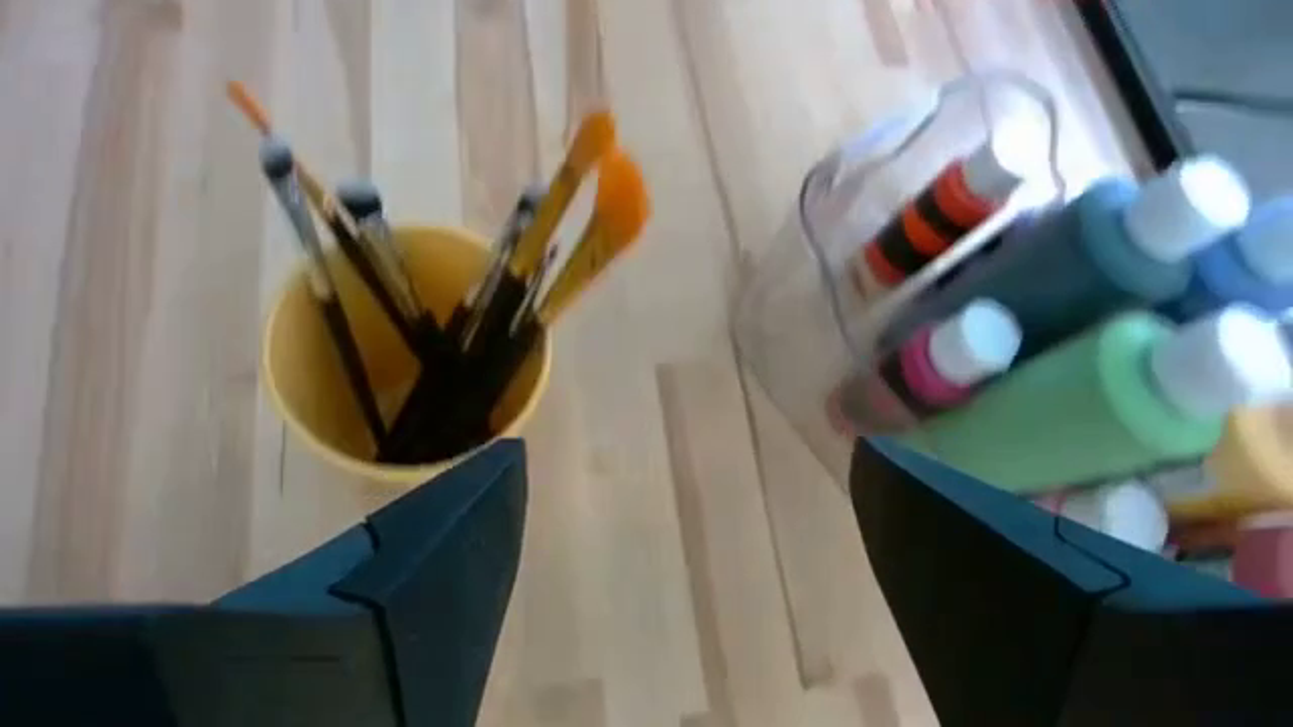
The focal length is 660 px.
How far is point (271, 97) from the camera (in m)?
0.328
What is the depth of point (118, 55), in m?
0.315
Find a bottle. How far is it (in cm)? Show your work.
Location: (1112, 406)
Opposite edges: (1079, 336), (1116, 474)
Apparent size = √((1116 − 1079)² + (474 − 336)²) = 143 px
Actual size ≈ 4.8 cm
Depth = focal length × actual size ÷ apparent size = 660 × 4.8 ÷ 143 = 22.2 cm
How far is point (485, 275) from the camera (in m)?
0.206
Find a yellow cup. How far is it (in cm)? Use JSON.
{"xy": [447, 253], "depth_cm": 21.3}
